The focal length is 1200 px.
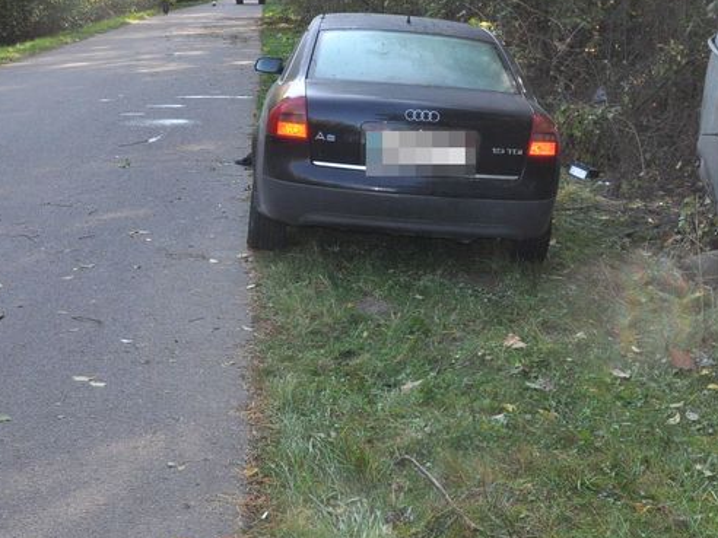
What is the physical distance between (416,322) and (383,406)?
1.18 metres

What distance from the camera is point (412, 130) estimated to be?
647 centimetres

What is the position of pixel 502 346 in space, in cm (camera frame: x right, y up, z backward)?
(68, -37, -575)

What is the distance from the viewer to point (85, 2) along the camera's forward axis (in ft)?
131

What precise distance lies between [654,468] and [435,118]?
104 inches

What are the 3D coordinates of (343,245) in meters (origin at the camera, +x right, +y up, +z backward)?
(-0.10, 0.15, -7.61)

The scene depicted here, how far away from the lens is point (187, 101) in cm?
1625

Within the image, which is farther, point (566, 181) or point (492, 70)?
point (566, 181)

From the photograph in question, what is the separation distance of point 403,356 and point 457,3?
9.91 metres

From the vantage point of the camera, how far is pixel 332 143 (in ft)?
21.5

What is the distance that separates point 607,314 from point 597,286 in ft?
1.88

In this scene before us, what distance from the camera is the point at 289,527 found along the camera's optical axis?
12.9 feet

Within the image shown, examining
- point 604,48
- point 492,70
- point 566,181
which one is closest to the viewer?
point 492,70

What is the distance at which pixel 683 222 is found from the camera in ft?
23.7

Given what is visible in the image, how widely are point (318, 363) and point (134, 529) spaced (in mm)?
1723

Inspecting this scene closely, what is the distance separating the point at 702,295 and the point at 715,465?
1.85 meters

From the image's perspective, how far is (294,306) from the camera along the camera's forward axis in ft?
20.8

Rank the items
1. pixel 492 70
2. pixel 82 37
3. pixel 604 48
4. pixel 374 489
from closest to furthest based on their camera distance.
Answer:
1. pixel 374 489
2. pixel 492 70
3. pixel 604 48
4. pixel 82 37

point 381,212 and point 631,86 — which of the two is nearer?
point 381,212

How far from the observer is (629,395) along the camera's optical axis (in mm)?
5132

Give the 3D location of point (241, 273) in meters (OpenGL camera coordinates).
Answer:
(-0.70, -0.03, -7.16)

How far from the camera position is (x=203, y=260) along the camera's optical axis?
746 cm

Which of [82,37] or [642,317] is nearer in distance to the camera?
[642,317]
